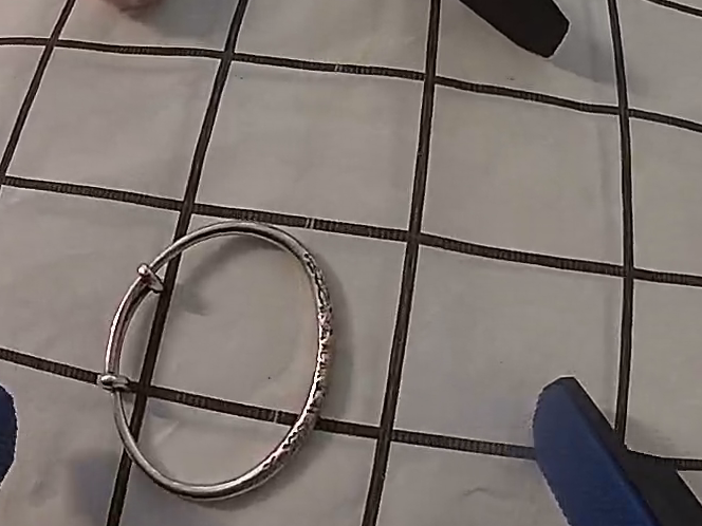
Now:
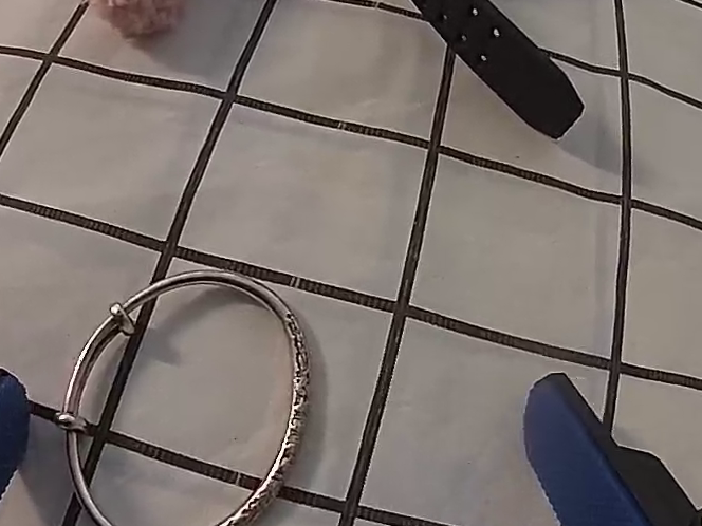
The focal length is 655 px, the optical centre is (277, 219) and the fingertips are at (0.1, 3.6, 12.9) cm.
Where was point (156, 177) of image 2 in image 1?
[167, 141]
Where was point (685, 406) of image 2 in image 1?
out of view
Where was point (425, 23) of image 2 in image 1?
out of view
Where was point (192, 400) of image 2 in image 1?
[224, 346]
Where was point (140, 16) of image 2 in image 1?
out of view
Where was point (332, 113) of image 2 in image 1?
[328, 57]
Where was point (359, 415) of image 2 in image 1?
[385, 342]
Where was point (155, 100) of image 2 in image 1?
[158, 68]
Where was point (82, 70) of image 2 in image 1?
[84, 49]
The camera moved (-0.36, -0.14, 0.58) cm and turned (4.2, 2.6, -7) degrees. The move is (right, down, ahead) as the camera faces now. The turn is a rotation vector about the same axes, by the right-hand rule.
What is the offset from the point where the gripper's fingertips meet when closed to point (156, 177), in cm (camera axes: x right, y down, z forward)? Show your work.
Match in image 1: (167, 141)
Lens distortion: too large to triangulate
Depth ≈ 13.6 cm
Right of the camera = (x - centre x) * depth / focal length = (156 - 277) * 13.6 / 655 = -2.5 cm
Down from the camera = (y - centre y) * depth / focal length = (177 - 219) * 13.6 / 655 = -0.9 cm
Offset = (right, down, depth) - fingertips = (-2.5, -0.9, 13.6) - (0.1, 3.6, 12.9) = (-2.6, -4.5, 0.7) cm
Between the fingers? no
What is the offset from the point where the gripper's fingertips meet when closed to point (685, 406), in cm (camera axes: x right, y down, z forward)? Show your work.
Match in image 1: out of view, so can't triangulate
Depth ≈ 11.3 cm
Right of the camera ≈ 8.5 cm
Down from the camera ≈ 3.9 cm
Offset = (right, down, depth) - fingertips = (8.5, 3.9, 11.3) - (0.1, 3.6, 12.9) = (8.4, 0.3, -1.6) cm
Between the fingers? no
